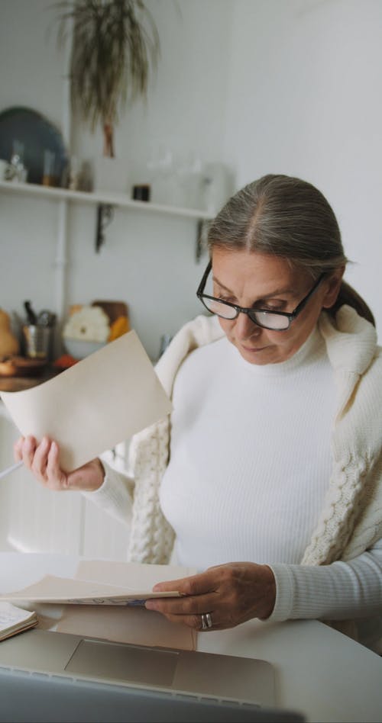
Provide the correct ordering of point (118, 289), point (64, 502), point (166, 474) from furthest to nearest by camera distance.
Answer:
point (118, 289) → point (64, 502) → point (166, 474)

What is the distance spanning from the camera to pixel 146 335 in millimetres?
2768

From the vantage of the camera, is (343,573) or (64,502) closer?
(343,573)

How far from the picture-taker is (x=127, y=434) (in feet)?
3.45

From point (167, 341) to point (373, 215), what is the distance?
973mm

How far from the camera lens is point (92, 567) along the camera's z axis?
36.9 inches

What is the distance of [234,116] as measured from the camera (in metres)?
2.75

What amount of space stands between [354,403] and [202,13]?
231cm

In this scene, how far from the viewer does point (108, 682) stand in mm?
589

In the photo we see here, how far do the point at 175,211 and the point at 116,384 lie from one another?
1.68m

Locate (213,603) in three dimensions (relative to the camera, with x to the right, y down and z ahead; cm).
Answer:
(3, 31, 77)

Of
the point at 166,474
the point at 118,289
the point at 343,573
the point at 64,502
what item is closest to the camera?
the point at 343,573

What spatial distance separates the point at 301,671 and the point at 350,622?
0.28 metres

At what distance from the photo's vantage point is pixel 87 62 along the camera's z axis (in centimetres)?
230

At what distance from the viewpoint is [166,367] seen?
124cm

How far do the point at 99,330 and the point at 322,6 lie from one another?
4.81ft

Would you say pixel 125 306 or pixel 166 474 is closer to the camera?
pixel 166 474

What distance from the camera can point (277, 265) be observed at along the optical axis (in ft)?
3.16

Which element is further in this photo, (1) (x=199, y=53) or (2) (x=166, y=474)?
(1) (x=199, y=53)

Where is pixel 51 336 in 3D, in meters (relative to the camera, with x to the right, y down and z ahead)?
(-0.58, -0.10, 2.50)

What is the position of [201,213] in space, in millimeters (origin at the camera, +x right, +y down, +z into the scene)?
(45, -649, 2637)

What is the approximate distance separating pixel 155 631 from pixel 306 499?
344mm

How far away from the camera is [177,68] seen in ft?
8.65
